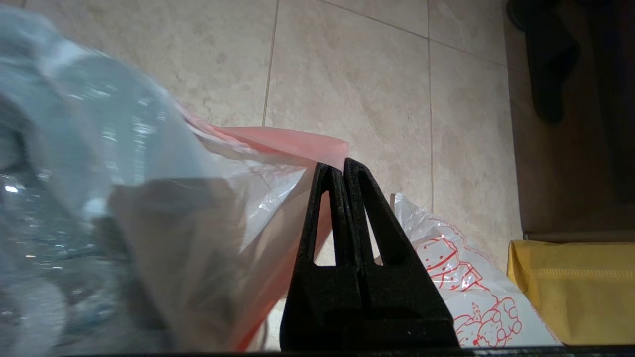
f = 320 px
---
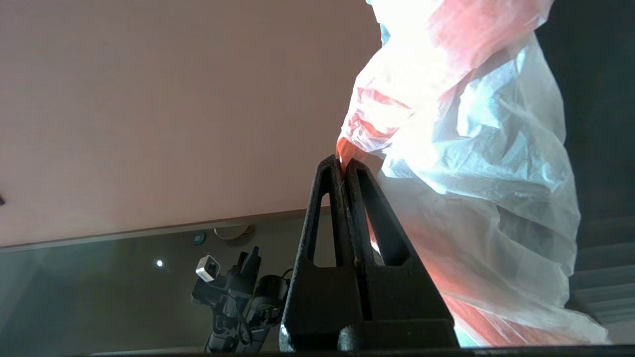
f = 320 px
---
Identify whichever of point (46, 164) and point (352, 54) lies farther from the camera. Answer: Point (46, 164).
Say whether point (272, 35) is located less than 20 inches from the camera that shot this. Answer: No.
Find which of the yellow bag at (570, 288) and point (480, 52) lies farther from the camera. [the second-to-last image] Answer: Point (480, 52).
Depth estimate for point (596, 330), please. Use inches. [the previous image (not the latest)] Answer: 18.7 inches.
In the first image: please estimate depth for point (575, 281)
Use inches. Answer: 19.2 inches.
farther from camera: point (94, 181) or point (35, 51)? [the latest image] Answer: Point (94, 181).
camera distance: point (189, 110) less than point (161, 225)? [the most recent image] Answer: Yes.
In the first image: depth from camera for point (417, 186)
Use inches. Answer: 23.6 inches.
